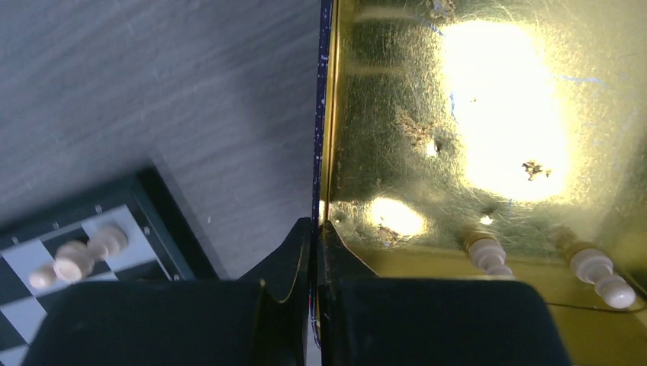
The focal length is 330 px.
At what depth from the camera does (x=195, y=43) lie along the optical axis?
0.152 meters

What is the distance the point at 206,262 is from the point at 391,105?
13.5 cm

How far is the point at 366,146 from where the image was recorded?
0.509 feet

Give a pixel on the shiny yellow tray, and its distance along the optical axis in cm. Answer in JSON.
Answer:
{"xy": [458, 114], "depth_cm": 14.4}

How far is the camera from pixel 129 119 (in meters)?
0.170

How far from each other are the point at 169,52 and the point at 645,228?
0.236m

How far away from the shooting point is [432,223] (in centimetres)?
16.4

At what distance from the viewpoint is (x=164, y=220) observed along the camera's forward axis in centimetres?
17.5

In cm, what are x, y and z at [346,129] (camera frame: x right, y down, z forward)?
(1.2, -2.7, 15.4)

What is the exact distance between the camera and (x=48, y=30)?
0.158m

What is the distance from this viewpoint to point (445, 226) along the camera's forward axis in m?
0.164

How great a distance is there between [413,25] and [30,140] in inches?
8.23

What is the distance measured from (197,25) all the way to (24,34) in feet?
0.294

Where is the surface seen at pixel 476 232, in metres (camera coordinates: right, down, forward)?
(0.078, 0.022, 0.163)

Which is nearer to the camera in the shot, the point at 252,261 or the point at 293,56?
the point at 293,56

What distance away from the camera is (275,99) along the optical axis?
0.514ft

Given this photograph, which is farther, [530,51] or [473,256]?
[473,256]

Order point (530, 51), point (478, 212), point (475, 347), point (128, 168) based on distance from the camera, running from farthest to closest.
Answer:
1. point (128, 168)
2. point (478, 212)
3. point (530, 51)
4. point (475, 347)
